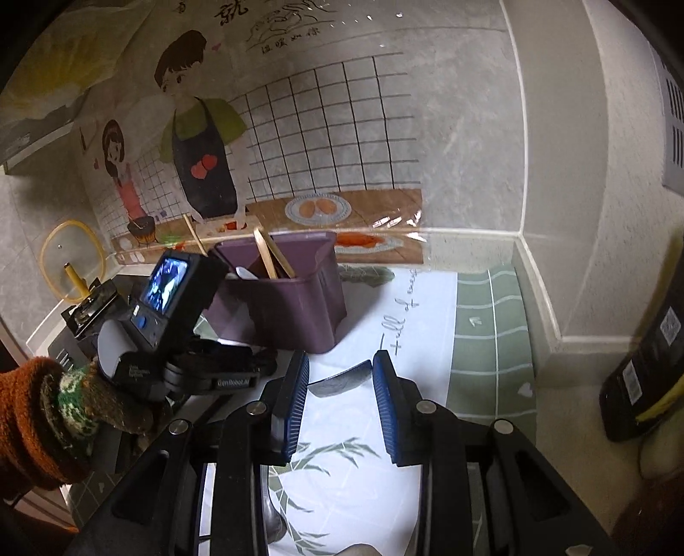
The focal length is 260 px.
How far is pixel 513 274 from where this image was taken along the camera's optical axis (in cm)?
29.4

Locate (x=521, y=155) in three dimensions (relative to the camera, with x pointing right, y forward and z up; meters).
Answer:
(0.230, 0.243, 0.172)

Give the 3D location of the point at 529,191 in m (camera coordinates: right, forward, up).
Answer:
(0.241, 0.255, 0.126)

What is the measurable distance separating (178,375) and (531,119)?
422 mm

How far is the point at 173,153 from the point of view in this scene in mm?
420

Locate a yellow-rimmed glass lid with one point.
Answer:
(71,256)

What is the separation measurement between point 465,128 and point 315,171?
223 millimetres

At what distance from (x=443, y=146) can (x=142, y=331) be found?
0.371 metres

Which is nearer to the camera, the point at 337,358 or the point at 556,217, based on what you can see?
the point at 556,217

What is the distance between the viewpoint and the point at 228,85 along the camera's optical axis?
301 mm

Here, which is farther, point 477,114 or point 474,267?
point 474,267

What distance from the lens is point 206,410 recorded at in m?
0.247

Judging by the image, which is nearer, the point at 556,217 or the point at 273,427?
the point at 273,427

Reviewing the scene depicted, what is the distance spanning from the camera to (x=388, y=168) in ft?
1.072

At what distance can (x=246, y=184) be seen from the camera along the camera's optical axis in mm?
418

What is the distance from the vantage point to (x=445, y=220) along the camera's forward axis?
34.2 cm

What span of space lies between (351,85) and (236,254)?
0.273 meters

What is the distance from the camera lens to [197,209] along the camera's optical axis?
1.632 ft
